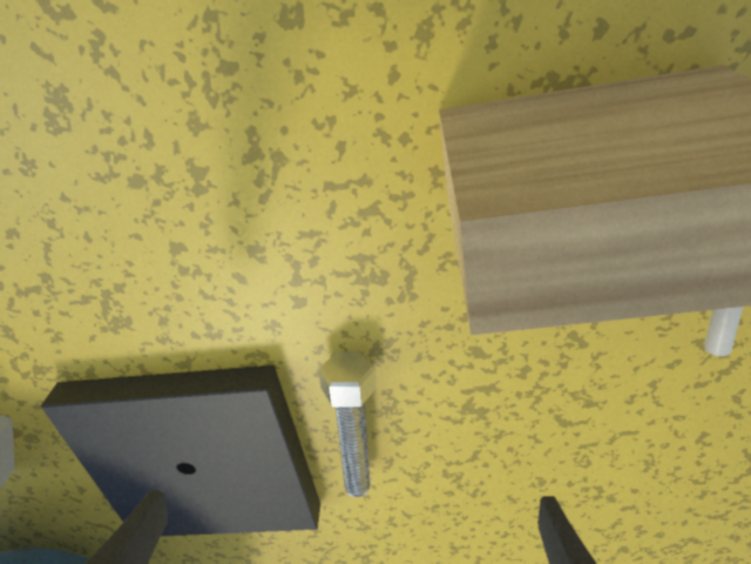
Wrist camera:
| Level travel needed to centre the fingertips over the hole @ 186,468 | 7.5 centimetres |
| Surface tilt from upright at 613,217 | 90° |
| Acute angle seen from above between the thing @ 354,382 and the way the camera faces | 5° |
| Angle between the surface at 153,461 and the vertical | 90° |
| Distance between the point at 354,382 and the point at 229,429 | 5.1 centimetres |
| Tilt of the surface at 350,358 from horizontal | 90° |
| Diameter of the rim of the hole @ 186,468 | 0.7 centimetres |
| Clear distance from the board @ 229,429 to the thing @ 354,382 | 1.5 centimetres |
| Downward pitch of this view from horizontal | 55° |
